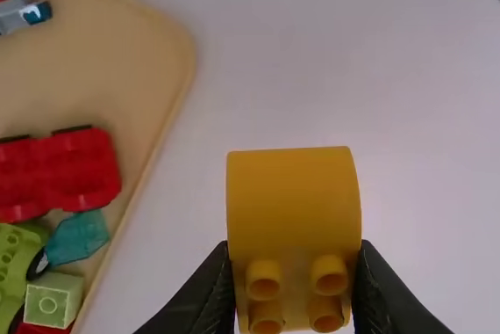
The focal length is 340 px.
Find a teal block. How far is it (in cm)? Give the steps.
Location: (82, 234)
Endpoints: (69, 217), (82, 258)
Apparent size = √((82 − 69)² + (258 − 217)²) = 43 px
Physical size ≈ 3.3 cm
Depth = focal length × physical size ÷ apparent size = 340 × 3.3 ÷ 43 = 26.1 cm
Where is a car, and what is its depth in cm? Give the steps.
Location: (66, 170)
Endpoints: (49, 136), (61, 209)
Apparent size = √((61 − 49)² + (209 − 136)²) = 74 px
Physical size ≈ 5.3 cm
Depth = focal length × physical size ÷ apparent size = 340 × 5.3 ÷ 74 = 24.4 cm
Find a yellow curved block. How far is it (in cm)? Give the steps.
Location: (294, 213)
Endpoints: (228, 245), (360, 239)
Apparent size = √((360 − 228)² + (245 − 239)²) = 132 px
Physical size ≈ 3.2 cm
Depth = focal length × physical size ÷ apparent size = 340 × 3.2 ÷ 132 = 8.2 cm
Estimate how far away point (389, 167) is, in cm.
27.1
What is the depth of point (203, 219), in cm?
27.4
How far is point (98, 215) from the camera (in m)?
0.259
